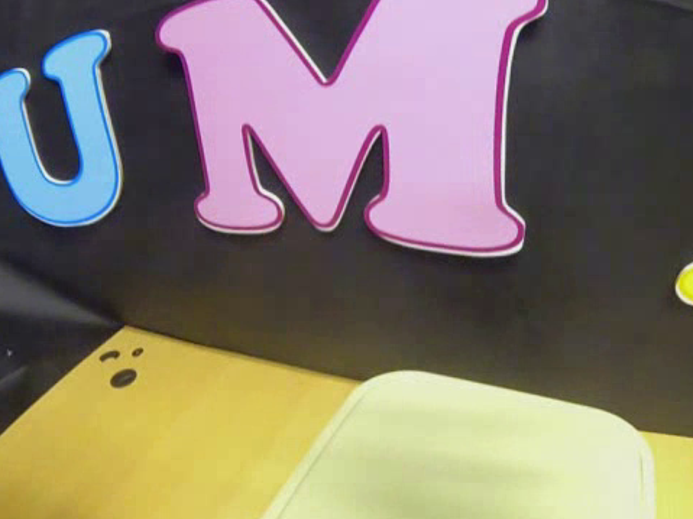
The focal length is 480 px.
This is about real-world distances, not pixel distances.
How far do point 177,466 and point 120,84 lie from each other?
0.545 m

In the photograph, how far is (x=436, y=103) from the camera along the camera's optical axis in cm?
34.5

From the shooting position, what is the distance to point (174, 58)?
0.401 metres

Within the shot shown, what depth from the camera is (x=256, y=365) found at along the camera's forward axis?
2.455 feet

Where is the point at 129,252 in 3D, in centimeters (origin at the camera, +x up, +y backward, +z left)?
(2.6, -62.2, 31.3)

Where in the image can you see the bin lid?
(483, 477)

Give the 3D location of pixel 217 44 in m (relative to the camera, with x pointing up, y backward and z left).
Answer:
(0.233, -0.379, 0.127)

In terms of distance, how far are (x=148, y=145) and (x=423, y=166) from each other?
1.010ft

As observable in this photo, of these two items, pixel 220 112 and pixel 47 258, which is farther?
pixel 47 258

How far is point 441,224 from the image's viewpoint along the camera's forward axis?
0.410 m

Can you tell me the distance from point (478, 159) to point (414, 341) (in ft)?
0.900

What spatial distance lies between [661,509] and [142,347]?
0.905 meters

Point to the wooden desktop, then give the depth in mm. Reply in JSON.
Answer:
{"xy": [136, 492], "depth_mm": 506}

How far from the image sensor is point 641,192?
12.41 inches

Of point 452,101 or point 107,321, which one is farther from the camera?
point 107,321

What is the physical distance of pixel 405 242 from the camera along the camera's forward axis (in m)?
0.435

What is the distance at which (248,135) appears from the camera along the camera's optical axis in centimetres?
42.7

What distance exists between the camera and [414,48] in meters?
0.325
